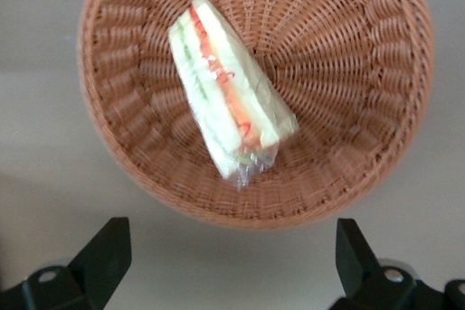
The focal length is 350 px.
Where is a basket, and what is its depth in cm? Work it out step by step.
Position in the image: (368, 25)
Edge pixels: (80, 59), (432, 59)
Size in pixels = 432 − 80 = 352 px
True size ≈ 28.6 cm
Depth = focal length × true size / size in pixels = 350 × 28.6 / 352 = 28.4 cm
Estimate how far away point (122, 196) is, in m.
0.397
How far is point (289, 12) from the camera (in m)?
0.316
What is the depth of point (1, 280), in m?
0.443
